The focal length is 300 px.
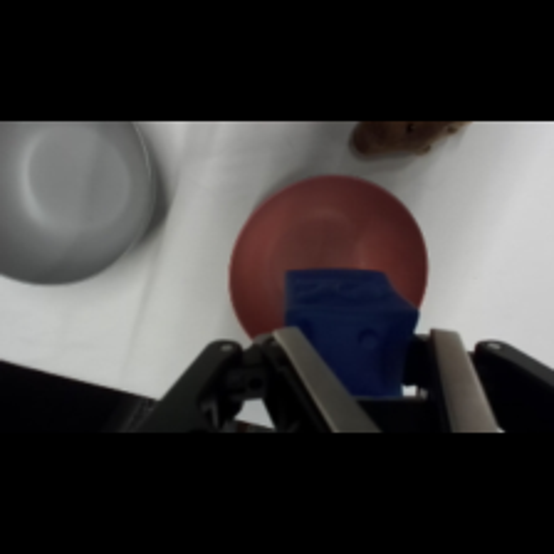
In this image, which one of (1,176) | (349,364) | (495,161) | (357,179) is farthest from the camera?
(495,161)

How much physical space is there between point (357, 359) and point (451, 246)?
25.9 cm

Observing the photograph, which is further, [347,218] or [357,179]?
[347,218]

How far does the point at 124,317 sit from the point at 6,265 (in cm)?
10.6

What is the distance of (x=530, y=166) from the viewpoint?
1.013 feet

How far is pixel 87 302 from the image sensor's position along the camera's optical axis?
1.012ft

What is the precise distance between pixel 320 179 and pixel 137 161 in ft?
0.560

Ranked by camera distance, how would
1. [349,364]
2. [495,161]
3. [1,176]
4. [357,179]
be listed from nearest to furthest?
[349,364] < [357,179] < [1,176] < [495,161]

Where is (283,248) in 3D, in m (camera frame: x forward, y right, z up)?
(0.305, 0.005, 0.033)

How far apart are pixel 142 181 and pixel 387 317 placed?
25.9 centimetres

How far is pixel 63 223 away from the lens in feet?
0.940

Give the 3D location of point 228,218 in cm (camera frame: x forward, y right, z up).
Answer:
(29.9, -4.9, 6.2)

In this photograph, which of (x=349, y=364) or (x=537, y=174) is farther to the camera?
(x=537, y=174)

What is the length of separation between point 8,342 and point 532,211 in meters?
0.571

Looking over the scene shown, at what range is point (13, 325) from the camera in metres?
0.308

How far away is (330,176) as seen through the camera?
0.242 m

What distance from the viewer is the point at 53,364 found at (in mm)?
322

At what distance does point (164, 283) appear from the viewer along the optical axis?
31.0 centimetres

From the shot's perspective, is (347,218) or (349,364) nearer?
(349,364)

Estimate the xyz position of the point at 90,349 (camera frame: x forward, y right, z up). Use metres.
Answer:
(0.320, -0.201, -0.074)

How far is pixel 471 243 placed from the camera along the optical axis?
32.3 cm

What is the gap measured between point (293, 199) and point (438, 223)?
165 millimetres

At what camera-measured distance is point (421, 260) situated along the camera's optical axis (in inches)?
10.48
